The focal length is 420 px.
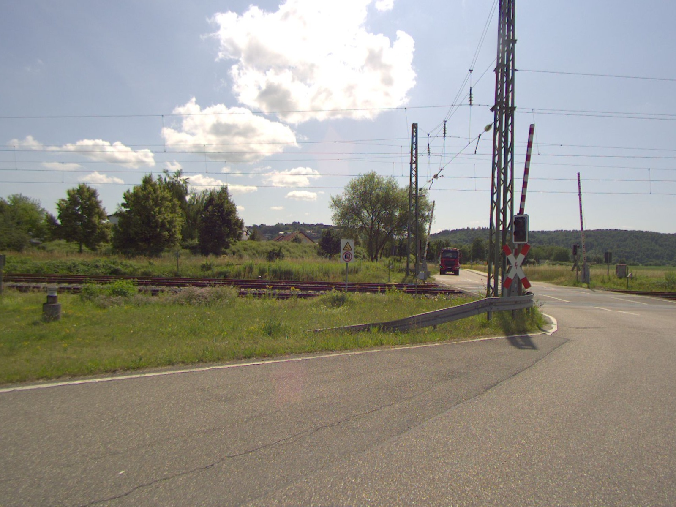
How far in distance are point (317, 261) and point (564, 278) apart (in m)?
18.4

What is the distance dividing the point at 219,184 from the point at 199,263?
20448 millimetres

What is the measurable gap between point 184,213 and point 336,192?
800 inches

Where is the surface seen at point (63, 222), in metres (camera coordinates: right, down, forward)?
(-28.94, -3.19, 43.06)

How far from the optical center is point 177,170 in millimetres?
52248

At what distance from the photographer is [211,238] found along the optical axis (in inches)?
2081

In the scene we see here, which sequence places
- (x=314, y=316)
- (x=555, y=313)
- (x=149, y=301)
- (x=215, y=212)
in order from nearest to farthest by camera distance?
1. (x=314, y=316)
2. (x=555, y=313)
3. (x=149, y=301)
4. (x=215, y=212)

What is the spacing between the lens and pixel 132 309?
39.0ft

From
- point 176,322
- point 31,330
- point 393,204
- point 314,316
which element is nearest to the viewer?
point 31,330

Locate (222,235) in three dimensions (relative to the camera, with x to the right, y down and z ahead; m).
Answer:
(-13.35, -2.06, 47.91)

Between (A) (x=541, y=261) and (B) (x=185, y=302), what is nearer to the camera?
(B) (x=185, y=302)

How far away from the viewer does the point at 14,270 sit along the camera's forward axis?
2631 centimetres

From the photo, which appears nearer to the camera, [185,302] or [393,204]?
[185,302]

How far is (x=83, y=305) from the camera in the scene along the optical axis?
1285 centimetres

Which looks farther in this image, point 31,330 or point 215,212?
point 215,212

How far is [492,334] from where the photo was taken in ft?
27.9

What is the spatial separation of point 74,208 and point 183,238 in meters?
12.3

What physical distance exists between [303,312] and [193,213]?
153ft

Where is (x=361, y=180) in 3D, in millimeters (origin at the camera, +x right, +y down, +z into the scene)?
(3014, -9368, 55442)

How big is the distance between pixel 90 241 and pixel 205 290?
1402 inches

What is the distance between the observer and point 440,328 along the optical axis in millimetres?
8628

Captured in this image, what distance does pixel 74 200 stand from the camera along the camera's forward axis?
140ft

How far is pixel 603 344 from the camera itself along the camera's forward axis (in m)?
7.89
